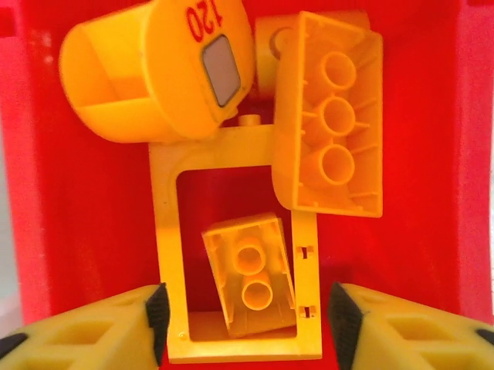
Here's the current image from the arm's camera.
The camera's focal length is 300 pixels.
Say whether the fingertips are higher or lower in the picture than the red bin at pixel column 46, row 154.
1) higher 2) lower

2

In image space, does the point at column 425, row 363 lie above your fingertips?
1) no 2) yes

1

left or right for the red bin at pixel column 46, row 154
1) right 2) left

2

